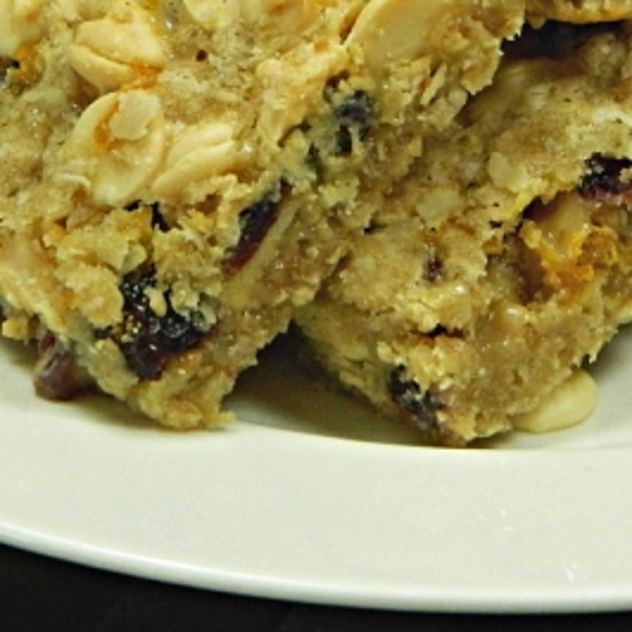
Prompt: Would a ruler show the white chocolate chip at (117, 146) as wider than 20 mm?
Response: no

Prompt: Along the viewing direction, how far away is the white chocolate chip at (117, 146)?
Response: roughly 360 mm

